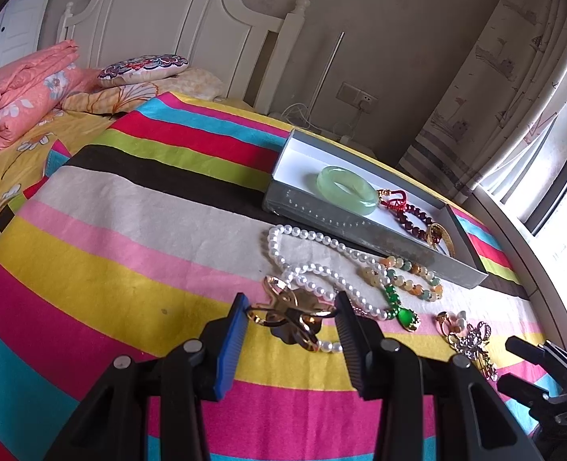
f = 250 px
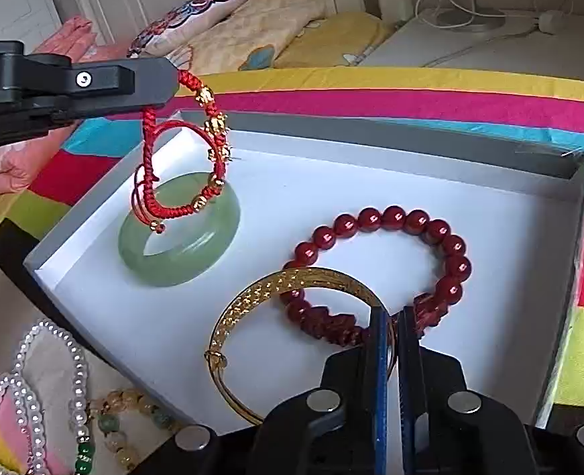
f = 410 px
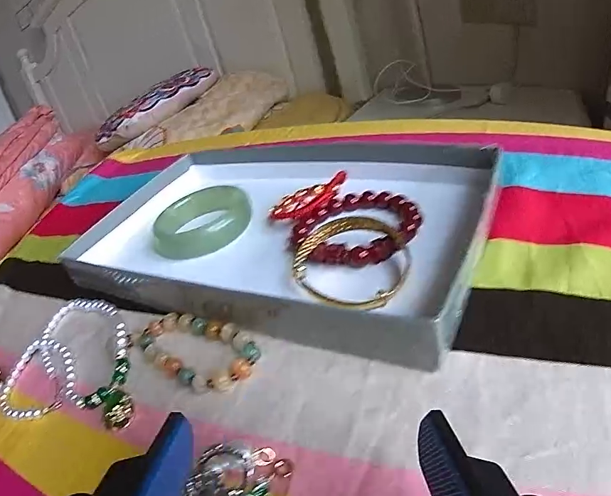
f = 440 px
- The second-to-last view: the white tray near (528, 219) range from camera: 168 millimetres
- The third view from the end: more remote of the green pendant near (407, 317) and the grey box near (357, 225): The grey box
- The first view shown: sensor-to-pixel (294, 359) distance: 130 millimetres
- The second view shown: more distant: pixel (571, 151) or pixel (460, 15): Pixel (460, 15)
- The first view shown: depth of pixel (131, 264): 137 millimetres
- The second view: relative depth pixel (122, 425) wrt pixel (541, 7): -518 millimetres
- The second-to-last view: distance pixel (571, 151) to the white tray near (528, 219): 39 millimetres
